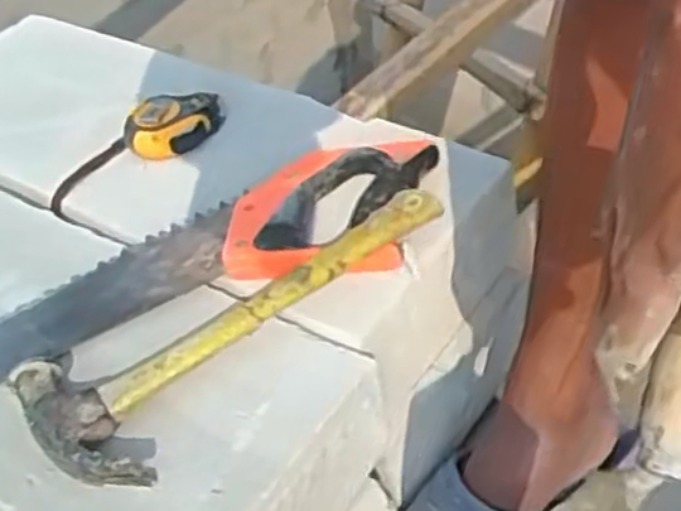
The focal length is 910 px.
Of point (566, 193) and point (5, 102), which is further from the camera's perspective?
point (5, 102)

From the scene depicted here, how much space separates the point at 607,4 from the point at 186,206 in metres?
0.347

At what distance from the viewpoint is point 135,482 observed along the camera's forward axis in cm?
51.8

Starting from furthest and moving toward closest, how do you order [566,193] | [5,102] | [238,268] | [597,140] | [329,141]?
1. [5,102]
2. [329,141]
3. [238,268]
4. [566,193]
5. [597,140]

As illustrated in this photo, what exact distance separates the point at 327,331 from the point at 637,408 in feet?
0.887

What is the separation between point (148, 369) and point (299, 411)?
0.095 m

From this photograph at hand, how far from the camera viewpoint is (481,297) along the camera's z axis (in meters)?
0.692

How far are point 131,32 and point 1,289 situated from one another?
5.820 ft

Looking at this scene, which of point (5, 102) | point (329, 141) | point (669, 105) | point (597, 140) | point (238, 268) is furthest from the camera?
point (5, 102)

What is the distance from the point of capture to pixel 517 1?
124.7 cm

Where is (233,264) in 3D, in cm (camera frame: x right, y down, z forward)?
(-7.2, 0.6, 61.8)

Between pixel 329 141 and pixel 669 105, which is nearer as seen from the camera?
pixel 669 105

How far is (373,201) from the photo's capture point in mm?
630

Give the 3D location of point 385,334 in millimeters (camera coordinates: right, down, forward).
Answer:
(30, 52, 596)

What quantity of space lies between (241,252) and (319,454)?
0.154 m

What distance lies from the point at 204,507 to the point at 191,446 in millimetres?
45

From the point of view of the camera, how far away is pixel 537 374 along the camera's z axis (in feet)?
1.978

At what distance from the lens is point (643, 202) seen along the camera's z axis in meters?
0.295

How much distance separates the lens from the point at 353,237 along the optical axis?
59.0cm

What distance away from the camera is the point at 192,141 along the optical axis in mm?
734

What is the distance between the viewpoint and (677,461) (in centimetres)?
33.9

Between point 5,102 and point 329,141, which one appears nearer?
point 329,141

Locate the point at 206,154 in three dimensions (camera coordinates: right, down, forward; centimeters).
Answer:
(-10.8, -8.2, 73.8)
